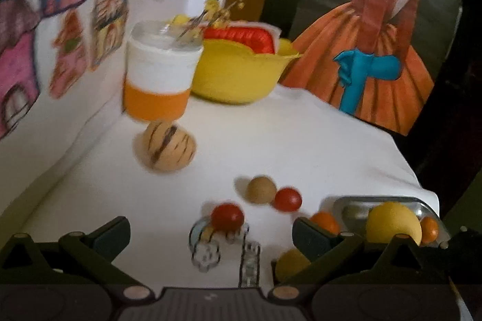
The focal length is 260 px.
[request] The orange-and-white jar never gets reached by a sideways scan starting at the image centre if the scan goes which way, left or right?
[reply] right
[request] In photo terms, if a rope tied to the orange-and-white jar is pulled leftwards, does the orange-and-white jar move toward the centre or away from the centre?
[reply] away from the centre
